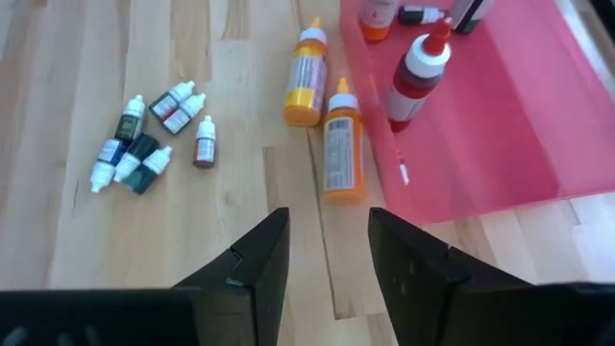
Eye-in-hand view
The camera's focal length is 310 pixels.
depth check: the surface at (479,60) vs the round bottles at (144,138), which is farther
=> The surface at (479,60).
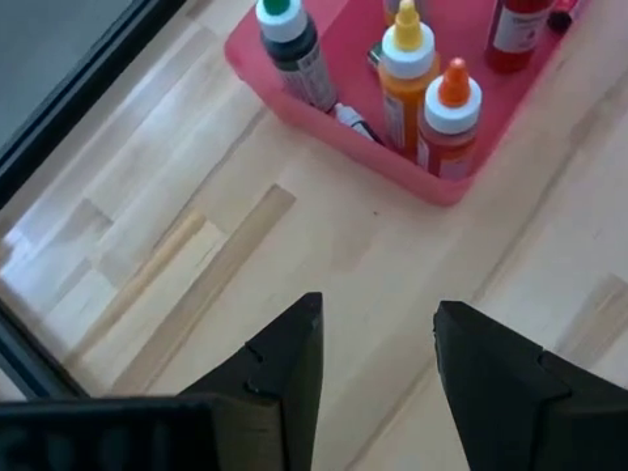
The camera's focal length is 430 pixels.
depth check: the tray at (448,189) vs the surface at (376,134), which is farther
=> The surface at (376,134).
